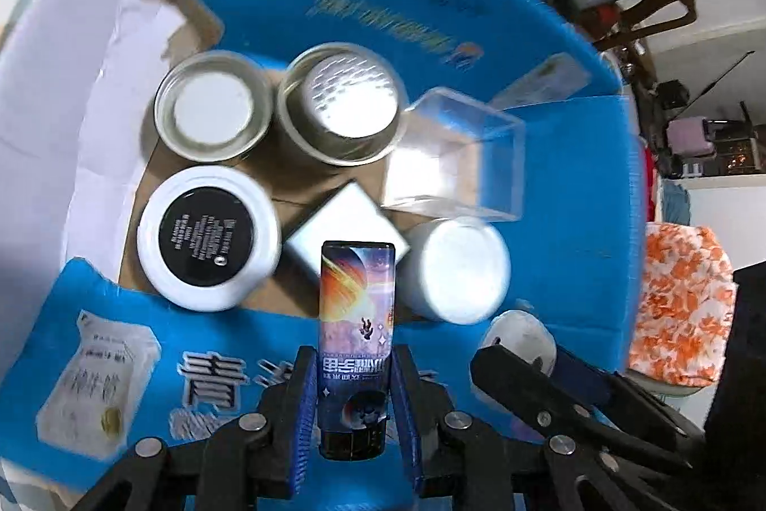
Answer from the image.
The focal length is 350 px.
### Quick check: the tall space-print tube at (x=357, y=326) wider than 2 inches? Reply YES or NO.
NO

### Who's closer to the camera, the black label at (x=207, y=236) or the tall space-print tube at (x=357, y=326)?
the tall space-print tube

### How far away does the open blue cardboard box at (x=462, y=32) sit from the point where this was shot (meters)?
0.161 meters

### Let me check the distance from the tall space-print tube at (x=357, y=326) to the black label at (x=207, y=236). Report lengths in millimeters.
97 millimeters

